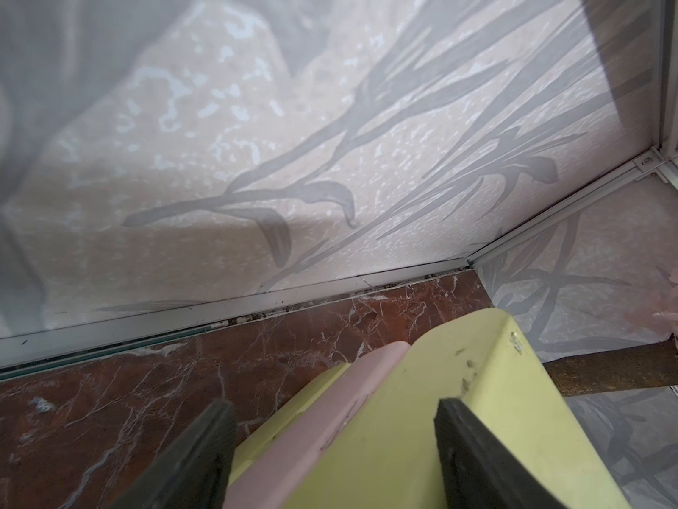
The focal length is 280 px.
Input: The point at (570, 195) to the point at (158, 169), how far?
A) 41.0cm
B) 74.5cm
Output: B) 74.5cm
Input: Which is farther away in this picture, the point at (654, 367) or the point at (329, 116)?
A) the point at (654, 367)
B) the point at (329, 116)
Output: A) the point at (654, 367)
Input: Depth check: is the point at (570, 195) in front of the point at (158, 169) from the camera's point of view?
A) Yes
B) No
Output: B) No
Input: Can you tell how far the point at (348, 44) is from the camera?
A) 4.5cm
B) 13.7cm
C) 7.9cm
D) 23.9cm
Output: B) 13.7cm
